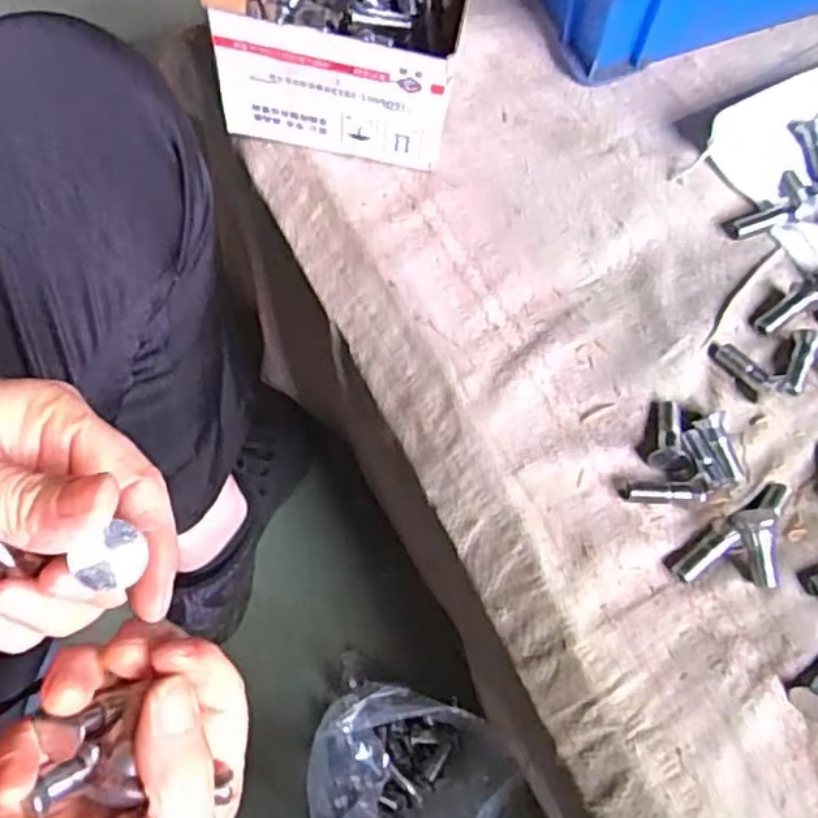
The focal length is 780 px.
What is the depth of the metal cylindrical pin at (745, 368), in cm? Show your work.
Endpoints: (709, 347), (779, 388)
Real span ≈ 4.3 cm
Span in pixels = sqrt((779 - 709)^2 + (388 - 347)^2) = 81 px
Depth = focal length * real span / span in pixels = 780 * 4.3 / 81 = 41.4 cm
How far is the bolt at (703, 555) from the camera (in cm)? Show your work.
Endpoints: (671, 575), (734, 527)
Real span ≈ 3.8 cm
Span in pixels = sqrt((734 - 671)^2 + (575 - 527)^2) = 79 px
Depth = focal length * real span / span in pixels = 780 * 3.8 / 79 = 37.5 cm
